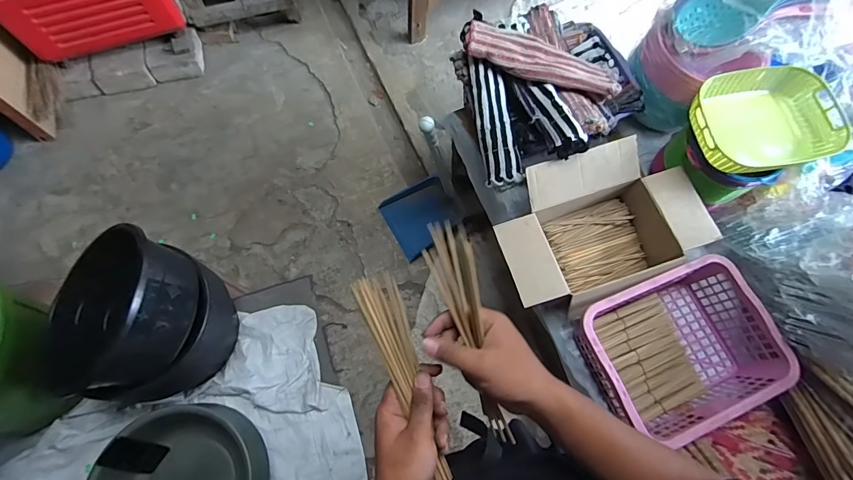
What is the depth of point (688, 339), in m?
0.858
